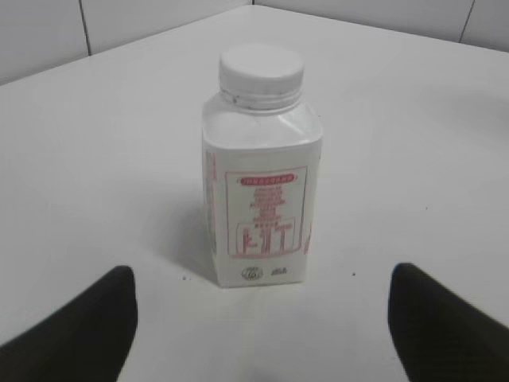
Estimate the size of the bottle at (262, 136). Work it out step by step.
Actual size: about 14.0 cm
Endpoints: (262, 44), (262, 284)
Size in the image = 284 - 44 = 240 px
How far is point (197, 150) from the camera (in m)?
0.37
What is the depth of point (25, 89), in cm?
45.4
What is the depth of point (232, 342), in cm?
21.6
